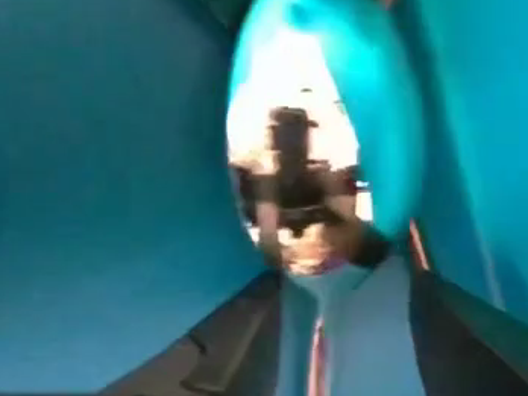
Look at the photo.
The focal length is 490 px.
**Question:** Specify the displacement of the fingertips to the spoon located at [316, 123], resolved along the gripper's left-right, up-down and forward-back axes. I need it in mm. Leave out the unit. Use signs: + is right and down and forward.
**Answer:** [-8, -38, -7]

